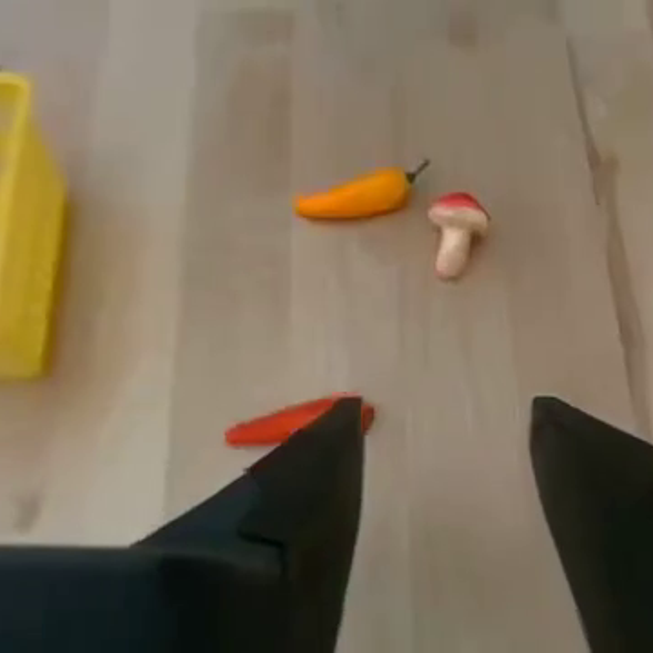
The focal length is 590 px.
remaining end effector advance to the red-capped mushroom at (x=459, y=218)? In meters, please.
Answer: 0.149 meters.
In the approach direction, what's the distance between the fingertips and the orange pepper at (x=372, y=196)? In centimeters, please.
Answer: 16.5 centimeters.
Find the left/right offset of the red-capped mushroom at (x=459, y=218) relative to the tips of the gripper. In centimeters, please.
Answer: Right 1.6 centimeters.
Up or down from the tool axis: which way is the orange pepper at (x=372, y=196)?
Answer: Up.
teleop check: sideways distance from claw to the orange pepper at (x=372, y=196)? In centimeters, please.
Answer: Left 2.0 centimeters.
